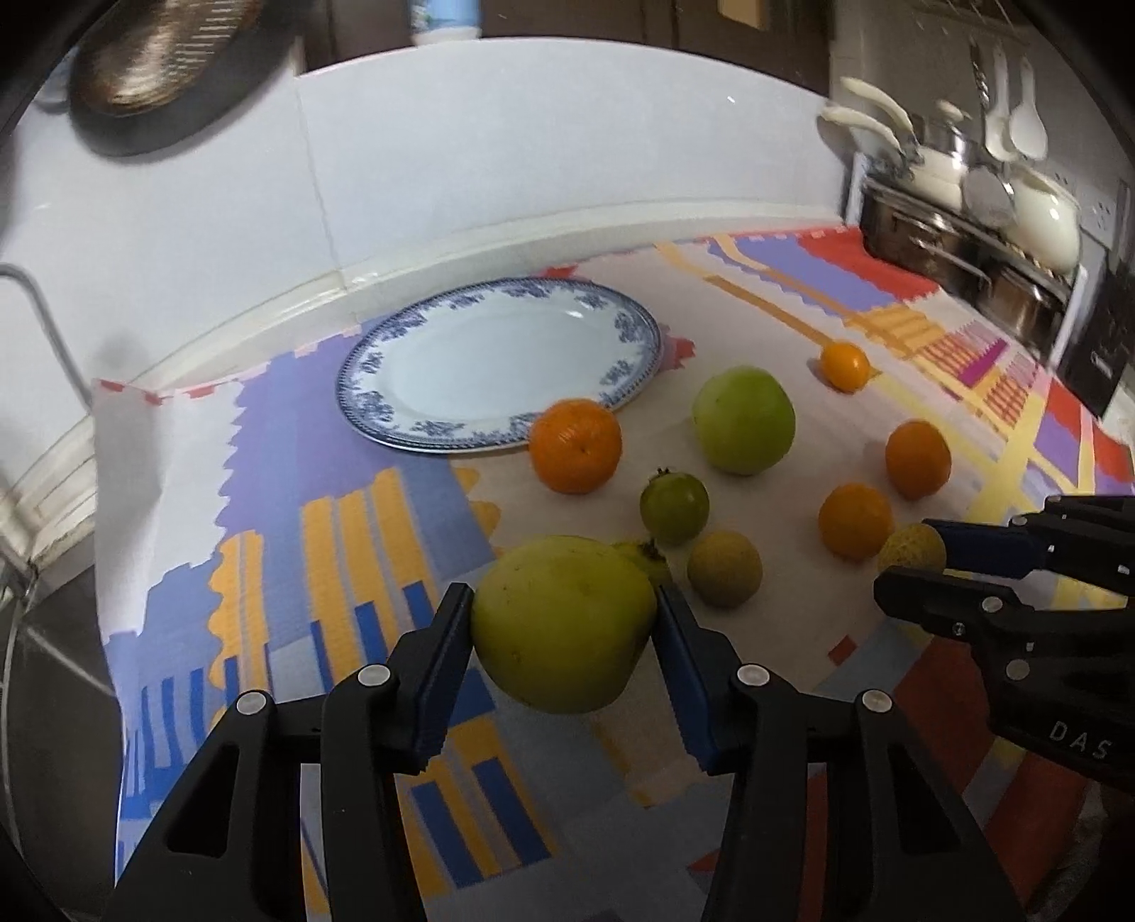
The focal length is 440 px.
Reading the photo as a north-up map, which of the green apple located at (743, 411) or the large yellow-green fruit located at (561, 613) would you reach first when walking in from its southern edge?
the large yellow-green fruit
After spinning the image half a turn, is the green apple on the left-hand side?
yes
If a depth cutoff kept only the closer of the large yellow-green fruit located at (561, 613) and the small yellow fruit located at (723, 568), would the large yellow-green fruit located at (561, 613) be kept?
yes
If crop_x is updated from the green apple's center x to the large yellow-green fruit located at (561, 613)'s center x, does the crop move toward the left or right?
left
If pixel size alone were used to judge real size, would that method underestimate or overestimate the green apple relative to the large yellow-green fruit located at (561, 613)?
underestimate
